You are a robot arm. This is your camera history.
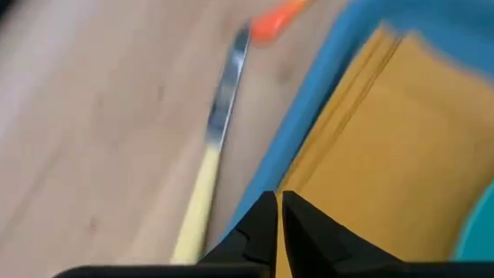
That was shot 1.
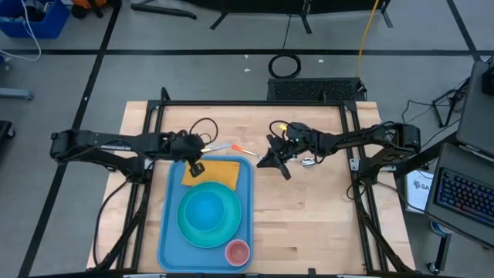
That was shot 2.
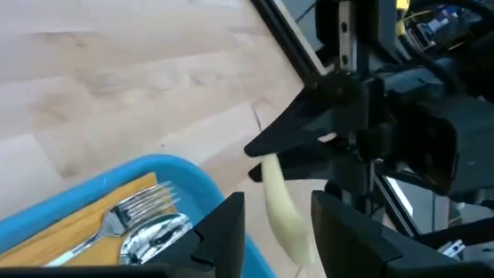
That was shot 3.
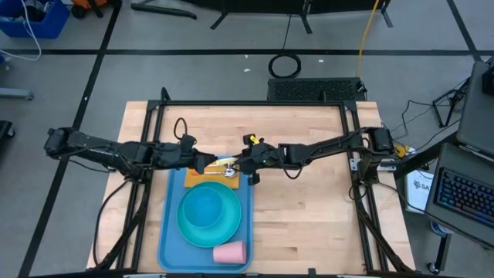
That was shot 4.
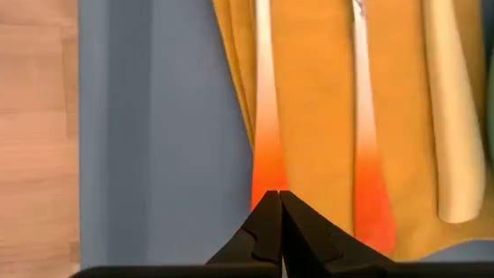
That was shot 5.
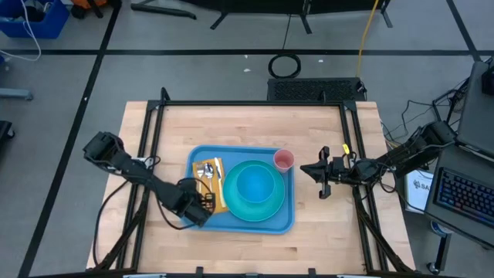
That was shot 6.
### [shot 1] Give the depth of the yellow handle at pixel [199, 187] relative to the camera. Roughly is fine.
0.20 m

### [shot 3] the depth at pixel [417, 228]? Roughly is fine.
0.69 m

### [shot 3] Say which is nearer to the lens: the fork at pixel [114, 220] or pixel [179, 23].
the fork at pixel [114, 220]

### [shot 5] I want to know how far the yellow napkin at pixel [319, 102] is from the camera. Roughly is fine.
0.13 m

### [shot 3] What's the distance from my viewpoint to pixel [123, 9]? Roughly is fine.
0.37 m

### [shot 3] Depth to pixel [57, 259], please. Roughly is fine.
0.20 m

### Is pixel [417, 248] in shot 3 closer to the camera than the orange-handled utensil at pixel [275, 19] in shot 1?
yep

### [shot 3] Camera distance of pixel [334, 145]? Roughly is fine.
0.21 m

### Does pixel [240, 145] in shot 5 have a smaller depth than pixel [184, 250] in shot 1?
yep

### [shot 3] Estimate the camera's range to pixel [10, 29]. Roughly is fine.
0.26 m

